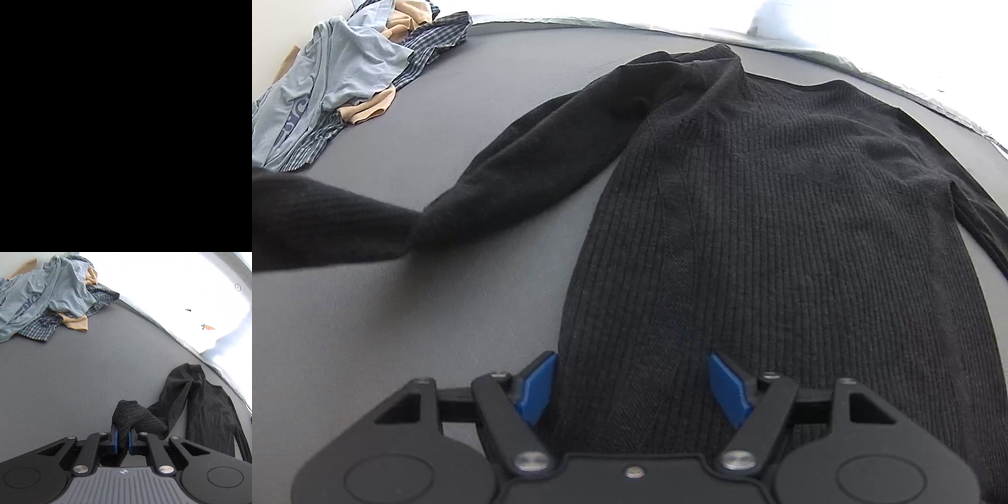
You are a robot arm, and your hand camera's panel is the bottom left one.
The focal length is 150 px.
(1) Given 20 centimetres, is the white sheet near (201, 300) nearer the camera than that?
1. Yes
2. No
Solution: 2.
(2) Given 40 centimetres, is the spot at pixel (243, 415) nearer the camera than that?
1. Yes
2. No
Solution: 2.
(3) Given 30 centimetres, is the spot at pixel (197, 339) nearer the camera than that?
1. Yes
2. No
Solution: 2.
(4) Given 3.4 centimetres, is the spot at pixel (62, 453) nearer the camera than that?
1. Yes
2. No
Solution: 2.
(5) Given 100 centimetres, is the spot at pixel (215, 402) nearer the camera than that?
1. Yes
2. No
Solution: 1.
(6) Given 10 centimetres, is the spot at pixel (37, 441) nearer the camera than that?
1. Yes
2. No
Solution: 2.
